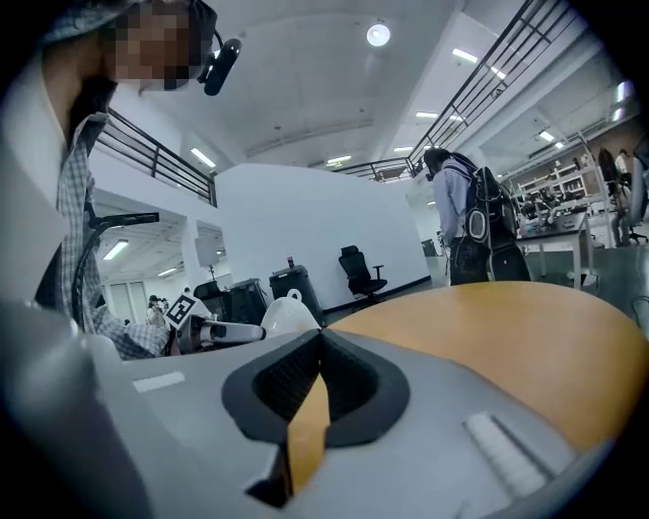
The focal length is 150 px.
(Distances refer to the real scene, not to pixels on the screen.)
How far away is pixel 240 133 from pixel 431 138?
5707 mm

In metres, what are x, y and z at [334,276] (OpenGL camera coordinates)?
(0.182, -0.349, -2.628)

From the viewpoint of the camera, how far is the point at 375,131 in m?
4.860

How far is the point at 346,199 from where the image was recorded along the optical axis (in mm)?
2716

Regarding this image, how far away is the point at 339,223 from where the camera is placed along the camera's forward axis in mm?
2688

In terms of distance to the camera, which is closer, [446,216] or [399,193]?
[446,216]

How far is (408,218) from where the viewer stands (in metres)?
2.741

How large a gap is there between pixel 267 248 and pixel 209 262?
3.555ft

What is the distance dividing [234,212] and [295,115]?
3874mm

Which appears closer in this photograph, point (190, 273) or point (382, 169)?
point (190, 273)

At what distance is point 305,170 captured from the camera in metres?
2.732

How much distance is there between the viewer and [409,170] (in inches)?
169.51

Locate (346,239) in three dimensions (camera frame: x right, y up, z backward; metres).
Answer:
(0.401, 0.291, -2.675)

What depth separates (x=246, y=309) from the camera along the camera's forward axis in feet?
6.425

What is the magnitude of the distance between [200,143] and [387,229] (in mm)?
5717

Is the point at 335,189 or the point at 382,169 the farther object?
the point at 382,169

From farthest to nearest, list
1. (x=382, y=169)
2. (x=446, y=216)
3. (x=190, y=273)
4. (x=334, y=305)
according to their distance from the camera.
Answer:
1. (x=382, y=169)
2. (x=334, y=305)
3. (x=190, y=273)
4. (x=446, y=216)

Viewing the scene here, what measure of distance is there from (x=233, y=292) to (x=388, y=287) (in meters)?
2.556

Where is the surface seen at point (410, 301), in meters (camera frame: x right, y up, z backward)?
(0.395, -0.208, -0.629)

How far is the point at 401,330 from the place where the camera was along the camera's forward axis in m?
0.436

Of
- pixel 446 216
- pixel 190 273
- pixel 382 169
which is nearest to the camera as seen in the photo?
pixel 446 216

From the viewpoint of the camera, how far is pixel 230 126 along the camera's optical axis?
11.094ft

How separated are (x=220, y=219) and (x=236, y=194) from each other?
1.981 ft
